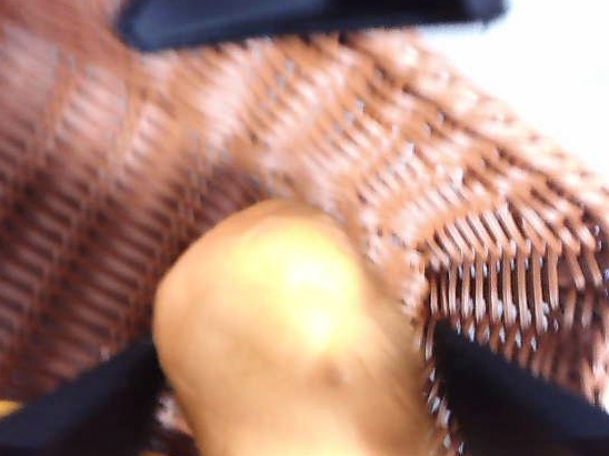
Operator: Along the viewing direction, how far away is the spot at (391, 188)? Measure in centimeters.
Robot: 20.6 centimeters.
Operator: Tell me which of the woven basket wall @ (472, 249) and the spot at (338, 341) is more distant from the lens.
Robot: The woven basket wall @ (472, 249).
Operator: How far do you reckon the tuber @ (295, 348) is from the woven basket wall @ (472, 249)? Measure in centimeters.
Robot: 13.4 centimeters.
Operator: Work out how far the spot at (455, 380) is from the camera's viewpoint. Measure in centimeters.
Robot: 11.9 centimeters.
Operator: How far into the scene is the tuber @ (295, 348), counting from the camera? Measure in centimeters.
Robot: 9.4 centimeters.
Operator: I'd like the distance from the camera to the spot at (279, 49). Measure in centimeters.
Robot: 16.8 centimeters.
